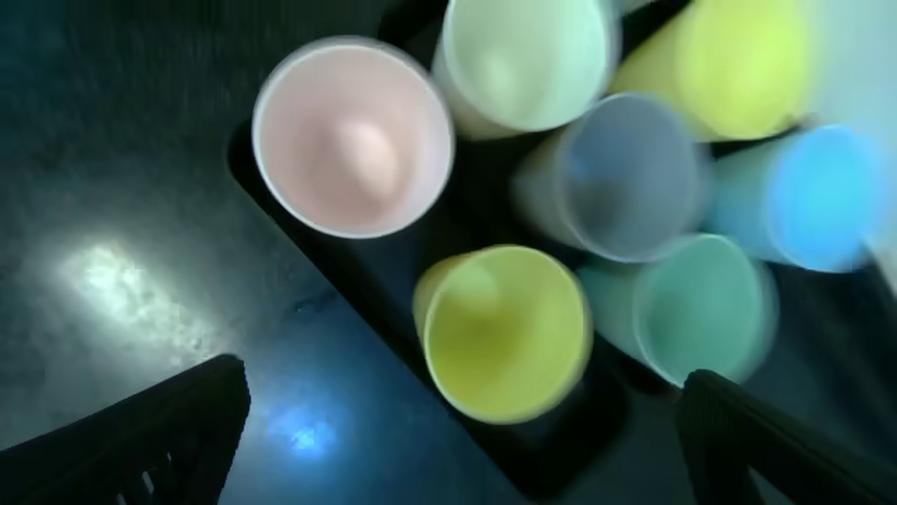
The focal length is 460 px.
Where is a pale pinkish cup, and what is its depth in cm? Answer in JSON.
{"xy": [353, 140], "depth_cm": 25.5}
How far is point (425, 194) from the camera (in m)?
0.202
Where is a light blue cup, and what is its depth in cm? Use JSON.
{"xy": [799, 197], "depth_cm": 26.6}
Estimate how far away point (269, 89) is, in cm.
17.9
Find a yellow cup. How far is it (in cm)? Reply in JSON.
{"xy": [502, 321], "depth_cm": 24.6}
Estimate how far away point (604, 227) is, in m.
0.246
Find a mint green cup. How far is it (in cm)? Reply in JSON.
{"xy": [687, 307], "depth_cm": 26.0}
